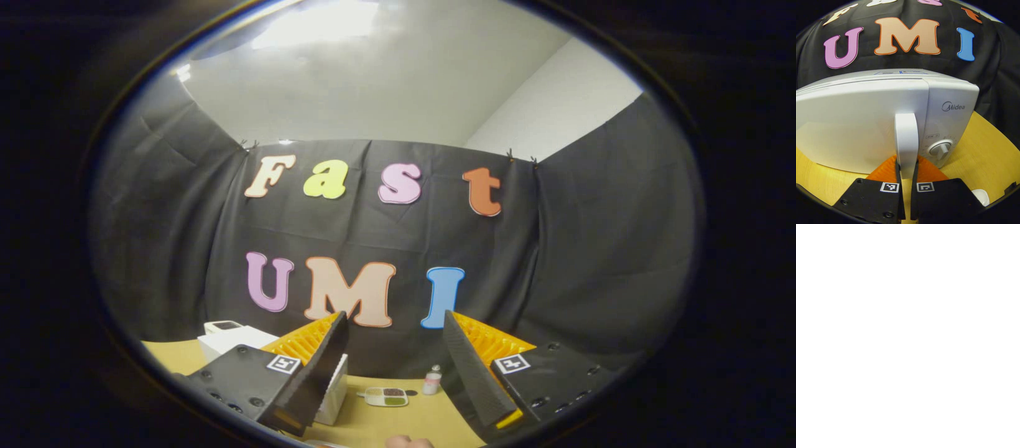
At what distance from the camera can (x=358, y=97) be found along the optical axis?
158.8 centimetres

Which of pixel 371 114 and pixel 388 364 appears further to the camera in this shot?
pixel 371 114

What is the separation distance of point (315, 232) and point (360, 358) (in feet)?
2.176

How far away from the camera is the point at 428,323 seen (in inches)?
28.62

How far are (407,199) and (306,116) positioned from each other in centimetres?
193.5

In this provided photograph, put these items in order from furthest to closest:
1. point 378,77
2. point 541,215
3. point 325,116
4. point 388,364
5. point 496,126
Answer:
1. point 325,116
2. point 496,126
3. point 378,77
4. point 541,215
5. point 388,364

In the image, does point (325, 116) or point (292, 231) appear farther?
point (325, 116)

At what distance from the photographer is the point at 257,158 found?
35.31 inches

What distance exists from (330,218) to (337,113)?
5.709 ft

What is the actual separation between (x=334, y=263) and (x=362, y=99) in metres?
1.871

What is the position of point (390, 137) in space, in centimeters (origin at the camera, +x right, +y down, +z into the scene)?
(-10.1, -127.7, 225.2)

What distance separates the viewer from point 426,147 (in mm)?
966

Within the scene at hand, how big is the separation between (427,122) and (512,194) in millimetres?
1605

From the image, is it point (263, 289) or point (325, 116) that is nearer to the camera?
point (263, 289)

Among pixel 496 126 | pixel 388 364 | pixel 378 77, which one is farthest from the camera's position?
pixel 496 126

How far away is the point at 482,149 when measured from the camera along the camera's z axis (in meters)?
1.739

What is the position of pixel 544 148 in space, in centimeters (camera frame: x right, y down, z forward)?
(90.9, -56.0, 88.6)

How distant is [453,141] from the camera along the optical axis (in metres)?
2.237

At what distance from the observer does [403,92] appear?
4.936ft

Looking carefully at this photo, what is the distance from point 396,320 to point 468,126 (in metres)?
2.265

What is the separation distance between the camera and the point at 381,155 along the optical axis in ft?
3.100

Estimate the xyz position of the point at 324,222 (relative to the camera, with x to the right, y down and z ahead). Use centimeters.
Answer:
(-32.7, -2.7, 82.8)

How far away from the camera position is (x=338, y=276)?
760 mm
